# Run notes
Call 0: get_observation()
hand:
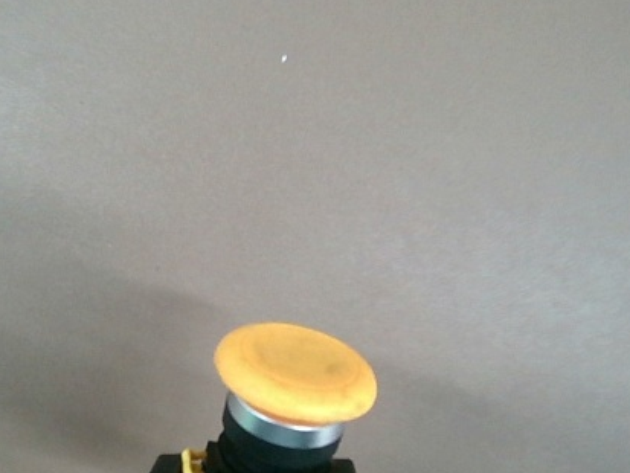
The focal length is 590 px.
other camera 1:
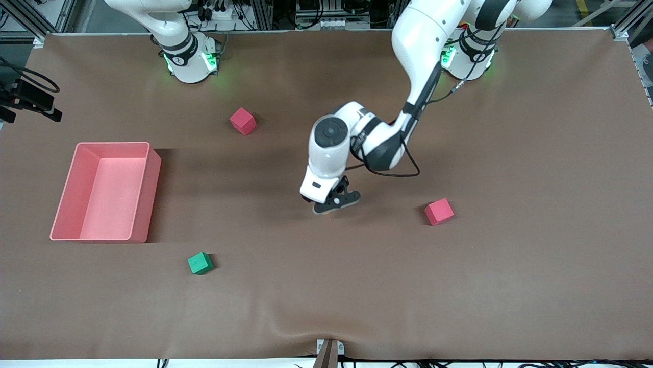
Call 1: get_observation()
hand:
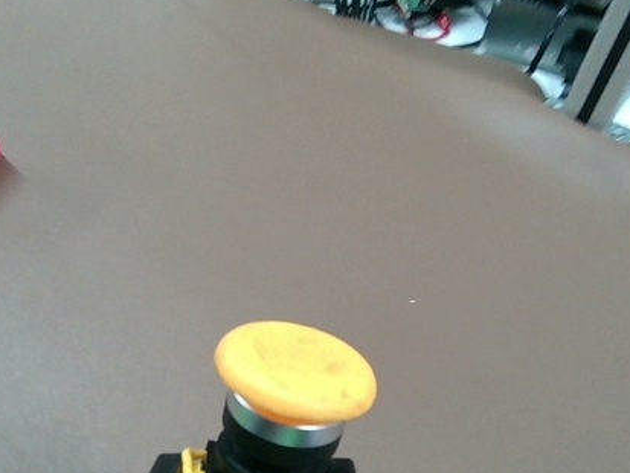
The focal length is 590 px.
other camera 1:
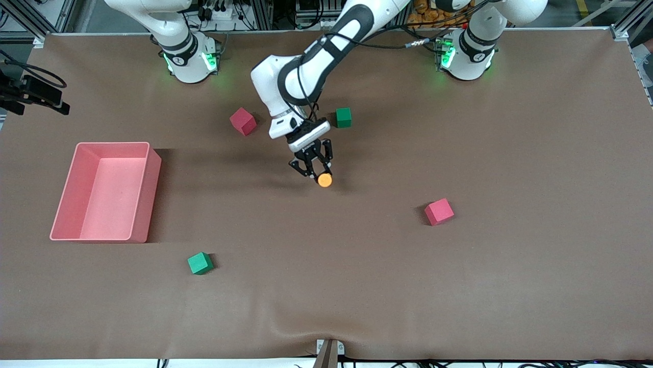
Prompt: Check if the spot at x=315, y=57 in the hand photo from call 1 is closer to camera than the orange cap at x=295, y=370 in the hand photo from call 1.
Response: nope

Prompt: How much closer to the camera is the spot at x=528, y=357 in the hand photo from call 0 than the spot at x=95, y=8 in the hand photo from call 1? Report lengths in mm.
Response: 347 mm

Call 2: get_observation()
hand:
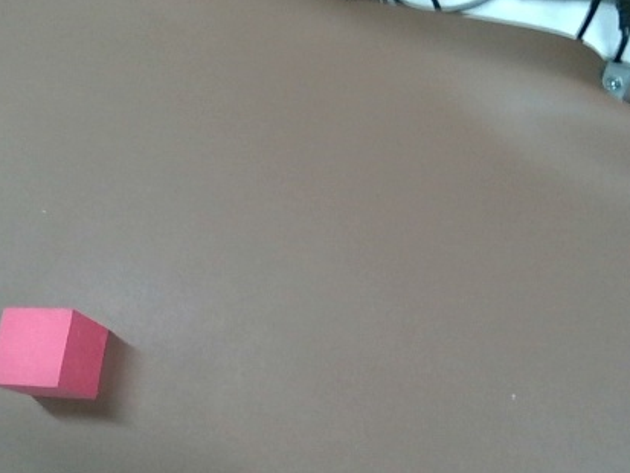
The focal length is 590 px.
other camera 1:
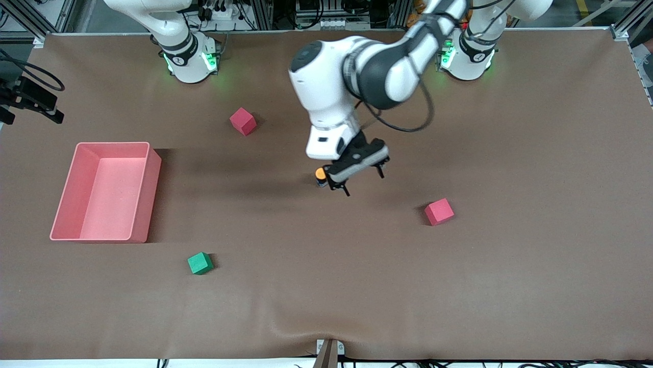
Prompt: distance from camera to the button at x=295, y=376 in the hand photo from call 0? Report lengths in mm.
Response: about 125 mm

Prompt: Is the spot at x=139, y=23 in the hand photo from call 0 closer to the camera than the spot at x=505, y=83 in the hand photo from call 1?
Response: yep

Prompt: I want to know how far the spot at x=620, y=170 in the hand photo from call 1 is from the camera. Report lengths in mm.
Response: about 492 mm

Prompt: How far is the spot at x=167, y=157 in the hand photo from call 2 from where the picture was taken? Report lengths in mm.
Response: about 542 mm

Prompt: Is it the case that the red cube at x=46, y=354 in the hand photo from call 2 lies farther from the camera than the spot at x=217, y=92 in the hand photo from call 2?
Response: nope

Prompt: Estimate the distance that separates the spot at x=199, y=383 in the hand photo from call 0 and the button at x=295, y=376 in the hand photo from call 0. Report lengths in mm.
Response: about 140 mm

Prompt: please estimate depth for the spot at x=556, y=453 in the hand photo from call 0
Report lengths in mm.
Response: about 274 mm

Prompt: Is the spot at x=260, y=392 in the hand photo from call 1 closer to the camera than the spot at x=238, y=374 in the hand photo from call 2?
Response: yep

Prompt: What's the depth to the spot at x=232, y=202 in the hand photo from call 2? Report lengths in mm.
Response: about 514 mm

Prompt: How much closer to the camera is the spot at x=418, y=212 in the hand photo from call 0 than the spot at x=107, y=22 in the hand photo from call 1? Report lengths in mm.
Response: 334 mm

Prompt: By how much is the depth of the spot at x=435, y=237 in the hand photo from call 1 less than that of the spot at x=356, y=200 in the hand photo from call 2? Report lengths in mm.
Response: 80 mm

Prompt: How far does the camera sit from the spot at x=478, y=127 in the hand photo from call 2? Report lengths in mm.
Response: about 509 mm

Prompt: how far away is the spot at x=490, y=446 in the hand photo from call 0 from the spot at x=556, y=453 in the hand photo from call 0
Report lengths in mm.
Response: about 33 mm

